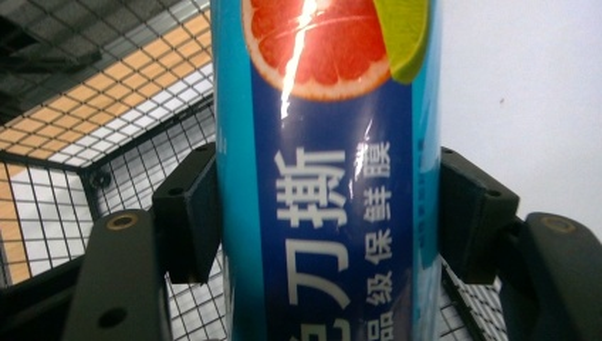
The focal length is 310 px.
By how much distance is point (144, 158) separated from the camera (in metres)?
0.231

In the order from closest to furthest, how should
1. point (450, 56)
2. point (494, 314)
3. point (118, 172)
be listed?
point (494, 314), point (450, 56), point (118, 172)

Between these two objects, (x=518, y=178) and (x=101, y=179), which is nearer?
(x=518, y=178)

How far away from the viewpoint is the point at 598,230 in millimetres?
177

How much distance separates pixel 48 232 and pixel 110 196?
0.052 m

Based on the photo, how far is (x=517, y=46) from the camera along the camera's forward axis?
0.201m

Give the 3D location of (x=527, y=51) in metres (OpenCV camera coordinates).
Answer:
(0.149, -0.077, 0.200)

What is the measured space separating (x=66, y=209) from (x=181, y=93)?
13.0 centimetres

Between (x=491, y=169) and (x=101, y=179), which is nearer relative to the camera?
(x=491, y=169)

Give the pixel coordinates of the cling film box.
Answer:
(327,185)

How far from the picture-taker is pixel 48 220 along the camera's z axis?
0.223 meters

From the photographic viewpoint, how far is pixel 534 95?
7.64 inches

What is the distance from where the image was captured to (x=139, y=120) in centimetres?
23.0

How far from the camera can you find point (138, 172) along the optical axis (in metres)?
0.230

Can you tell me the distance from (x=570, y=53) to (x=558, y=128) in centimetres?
5.1

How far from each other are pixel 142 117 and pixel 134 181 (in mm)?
48

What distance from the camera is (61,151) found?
22.3 centimetres

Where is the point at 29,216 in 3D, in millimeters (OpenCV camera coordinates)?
(-204, 35, 230)
